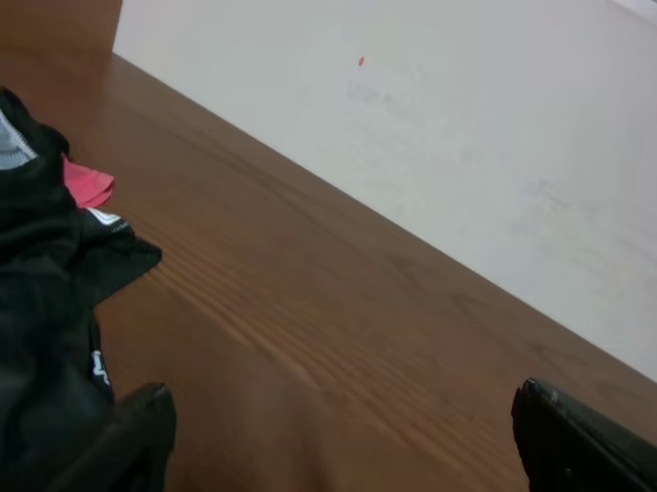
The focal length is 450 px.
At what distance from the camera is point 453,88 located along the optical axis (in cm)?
55.1

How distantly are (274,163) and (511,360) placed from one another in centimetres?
39.1

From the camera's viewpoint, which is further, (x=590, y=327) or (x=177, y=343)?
(x=590, y=327)

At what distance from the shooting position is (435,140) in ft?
1.900

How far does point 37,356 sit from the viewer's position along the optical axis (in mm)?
249

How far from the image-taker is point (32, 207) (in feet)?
1.036

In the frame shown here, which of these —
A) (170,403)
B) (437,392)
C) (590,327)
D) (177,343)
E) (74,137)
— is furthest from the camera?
(590,327)

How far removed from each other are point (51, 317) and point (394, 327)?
28.6cm

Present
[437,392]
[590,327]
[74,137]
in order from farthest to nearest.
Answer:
[590,327] → [74,137] → [437,392]

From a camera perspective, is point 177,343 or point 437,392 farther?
point 437,392

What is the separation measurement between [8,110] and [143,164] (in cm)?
12.8

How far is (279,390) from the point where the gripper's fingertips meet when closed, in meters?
0.232

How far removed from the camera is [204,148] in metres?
0.565

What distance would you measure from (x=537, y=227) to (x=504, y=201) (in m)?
0.055

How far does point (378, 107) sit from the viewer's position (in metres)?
0.591

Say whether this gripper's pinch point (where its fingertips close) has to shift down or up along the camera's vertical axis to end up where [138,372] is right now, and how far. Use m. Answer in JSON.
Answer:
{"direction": "down", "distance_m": 0.045}

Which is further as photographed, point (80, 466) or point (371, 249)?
point (371, 249)

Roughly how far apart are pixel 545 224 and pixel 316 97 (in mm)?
350

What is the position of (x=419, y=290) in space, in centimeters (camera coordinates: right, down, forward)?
(10.6, 5.1, 51.2)

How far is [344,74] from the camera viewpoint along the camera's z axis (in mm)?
592

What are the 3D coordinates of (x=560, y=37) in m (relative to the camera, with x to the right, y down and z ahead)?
(0.267, -0.240, 0.497)

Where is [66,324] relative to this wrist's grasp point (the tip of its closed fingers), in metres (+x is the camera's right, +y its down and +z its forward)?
(-0.156, 0.012, 0.169)

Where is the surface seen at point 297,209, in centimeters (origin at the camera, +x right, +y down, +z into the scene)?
(-3.7, -4.4, 54.2)

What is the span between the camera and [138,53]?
2.234ft

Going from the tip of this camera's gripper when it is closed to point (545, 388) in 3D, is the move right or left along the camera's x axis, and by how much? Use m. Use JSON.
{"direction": "right", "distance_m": 0.039}

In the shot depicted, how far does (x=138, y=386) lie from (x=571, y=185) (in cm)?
52.4

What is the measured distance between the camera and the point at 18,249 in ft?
0.947
